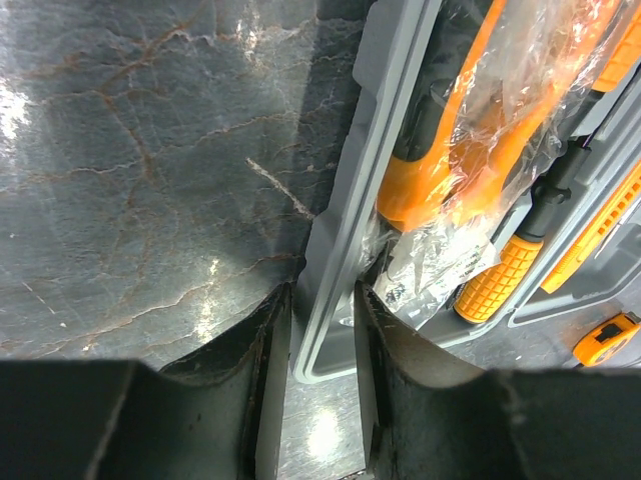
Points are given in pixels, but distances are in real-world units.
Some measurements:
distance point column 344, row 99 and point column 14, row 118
7.9 cm
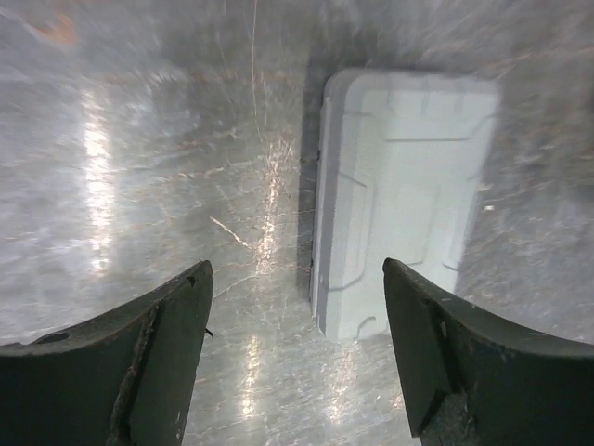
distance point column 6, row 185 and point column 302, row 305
22.1 cm
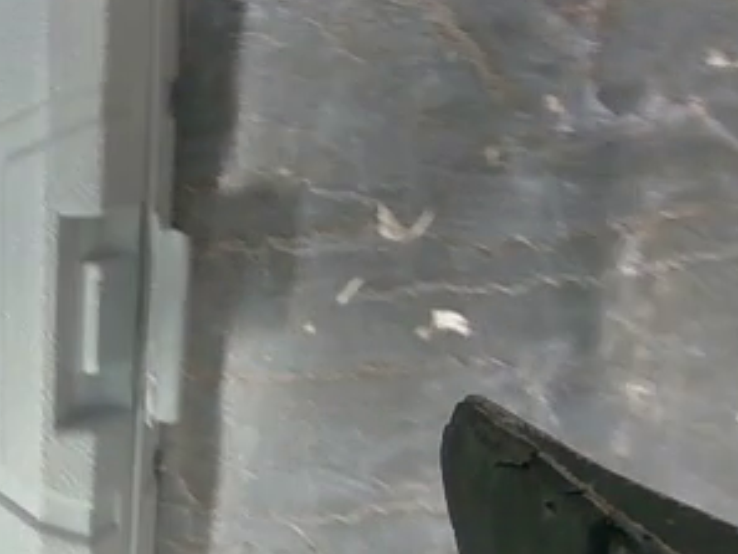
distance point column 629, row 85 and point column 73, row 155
11.3 cm
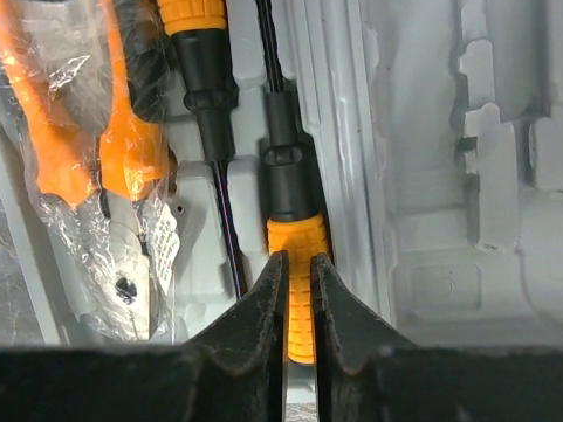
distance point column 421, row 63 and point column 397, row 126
2.2 cm
